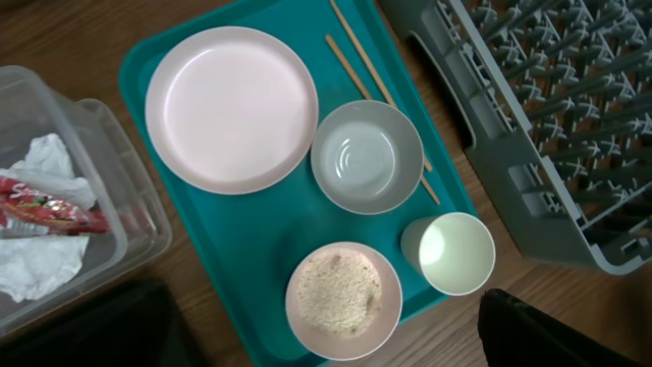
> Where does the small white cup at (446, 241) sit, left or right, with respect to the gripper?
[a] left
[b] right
b
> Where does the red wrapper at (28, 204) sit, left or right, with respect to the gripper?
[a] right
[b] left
b
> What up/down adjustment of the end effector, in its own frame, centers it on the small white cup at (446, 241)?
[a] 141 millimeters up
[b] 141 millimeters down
b
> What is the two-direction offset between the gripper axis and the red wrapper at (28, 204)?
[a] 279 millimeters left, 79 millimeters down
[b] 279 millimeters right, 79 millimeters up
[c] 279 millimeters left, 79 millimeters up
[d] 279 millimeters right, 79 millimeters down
a
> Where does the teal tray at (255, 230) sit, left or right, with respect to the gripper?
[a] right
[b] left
b
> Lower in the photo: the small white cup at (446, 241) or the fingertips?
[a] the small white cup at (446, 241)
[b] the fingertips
b
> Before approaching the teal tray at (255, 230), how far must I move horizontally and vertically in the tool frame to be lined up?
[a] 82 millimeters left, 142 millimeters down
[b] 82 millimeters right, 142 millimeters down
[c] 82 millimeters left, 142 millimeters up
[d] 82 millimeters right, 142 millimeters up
a
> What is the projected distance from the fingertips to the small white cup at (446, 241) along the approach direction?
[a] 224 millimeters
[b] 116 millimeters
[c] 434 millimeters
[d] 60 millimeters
a
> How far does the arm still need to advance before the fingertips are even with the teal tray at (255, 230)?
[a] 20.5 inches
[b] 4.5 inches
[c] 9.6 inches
c
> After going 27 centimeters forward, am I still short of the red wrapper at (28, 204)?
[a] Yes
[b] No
b
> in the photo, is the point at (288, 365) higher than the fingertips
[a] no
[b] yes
a
